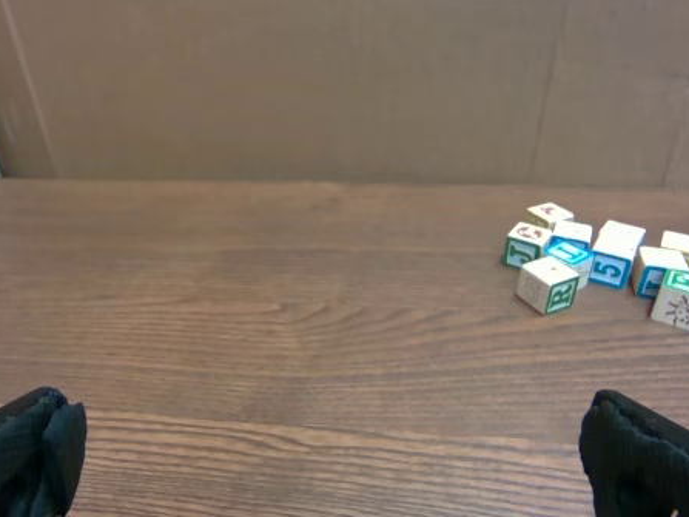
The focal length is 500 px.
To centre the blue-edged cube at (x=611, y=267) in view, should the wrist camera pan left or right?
right
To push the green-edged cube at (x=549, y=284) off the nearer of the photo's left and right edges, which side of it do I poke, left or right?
left
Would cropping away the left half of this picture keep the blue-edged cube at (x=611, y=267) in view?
yes
